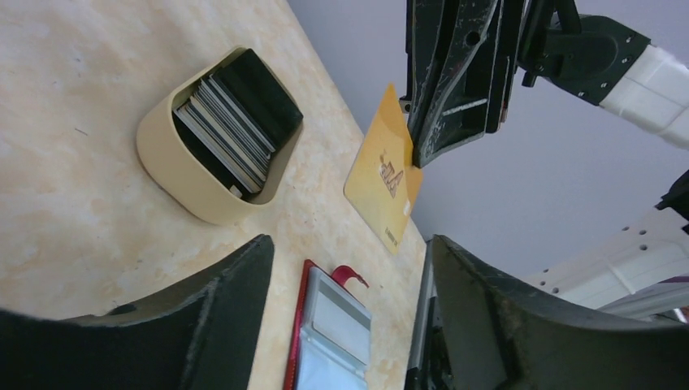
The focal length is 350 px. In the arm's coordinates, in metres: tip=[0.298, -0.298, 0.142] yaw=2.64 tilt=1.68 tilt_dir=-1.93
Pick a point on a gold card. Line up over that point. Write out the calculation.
Gold card: pixel (383, 180)
Where the gripper would land: (170, 334)
Gap right in the picture ≈ -0.002 m
Gap up in the picture ≈ 0.024 m
Picture right, in the arm's axes = (cos(yaw), sin(yaw)) = (cos(2.64), sin(2.64)) = (-0.877, 0.481)
Picture up, in the arm's axes = (-sin(yaw), cos(yaw)) = (-0.481, -0.877)
Move = gap right × picture right + gap up × picture up = -0.002 × (-0.877, 0.481) + 0.024 × (-0.481, -0.877) = (-0.010, -0.022) m
Goal = tip + move = (0.298, -0.298) + (-0.010, -0.022) = (0.288, -0.320) m
Distance to move = √((-0.010)² + (-0.022)²) = 0.024 m
Lined up already (within 0.02 m)? 0.024 ≥ 0.02, so no
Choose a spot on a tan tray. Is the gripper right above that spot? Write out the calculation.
Tan tray: pixel (183, 176)
Where the gripper would land: (170, 334)
Gap right in the picture ≈ -0.047 m, ignoring height (the point only appears right of the landing spot because of the viewpoint)
Gap up in the picture ≈ 0.077 m
Picture right, in the arm's axes = (cos(yaw), sin(yaw)) = (cos(2.64), sin(2.64)) = (-0.877, 0.481)
Picture up, in the arm's axes = (-sin(yaw), cos(yaw)) = (-0.481, -0.877)
Move = gap right × picture right + gap up × picture up = -0.047 × (-0.877, 0.481) + 0.077 × (-0.481, -0.877) = (0.004, -0.090) m
Goal = tip + move = (0.298, -0.298) + (0.004, -0.090) = (0.302, -0.388) m
Distance to move = √(0.004² + (-0.090)²) = 0.090 m
Lined up (within 0.02 m)? 0.090 ≥ 0.02, so no
